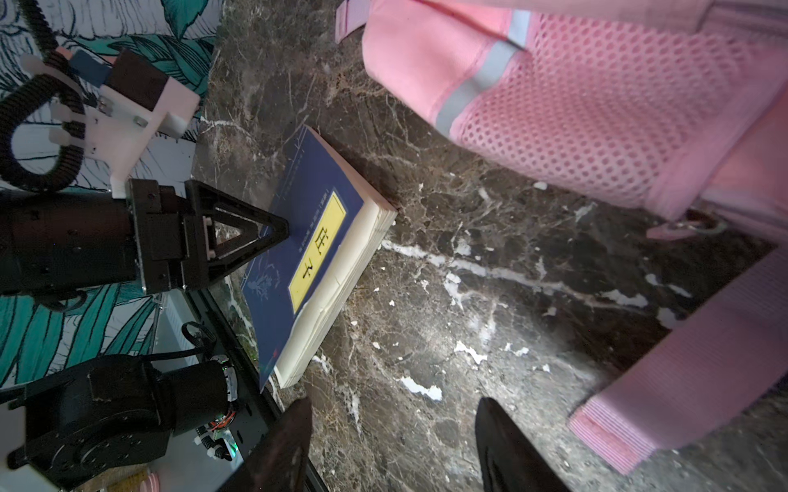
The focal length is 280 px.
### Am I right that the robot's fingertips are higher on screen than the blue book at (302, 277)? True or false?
false

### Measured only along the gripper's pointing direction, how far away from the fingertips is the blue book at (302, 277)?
133mm

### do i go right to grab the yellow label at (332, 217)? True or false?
false

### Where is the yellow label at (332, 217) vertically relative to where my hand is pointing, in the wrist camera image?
up by 19mm

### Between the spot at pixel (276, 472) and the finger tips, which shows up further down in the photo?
the spot at pixel (276, 472)

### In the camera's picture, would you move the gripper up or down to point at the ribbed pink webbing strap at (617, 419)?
down

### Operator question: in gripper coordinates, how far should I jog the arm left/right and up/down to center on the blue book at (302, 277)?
left by 70mm, then down by 30mm

